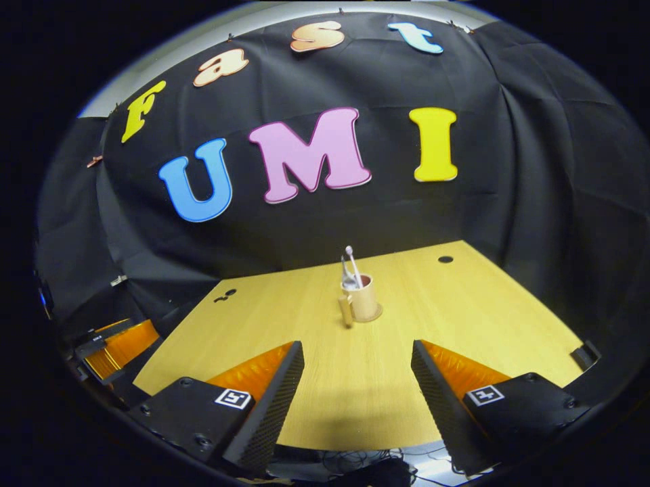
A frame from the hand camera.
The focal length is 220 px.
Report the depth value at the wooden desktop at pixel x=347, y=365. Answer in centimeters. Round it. 37 centimeters
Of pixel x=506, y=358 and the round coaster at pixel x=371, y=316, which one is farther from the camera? the round coaster at pixel x=371, y=316
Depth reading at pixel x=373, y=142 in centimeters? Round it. 63 centimeters
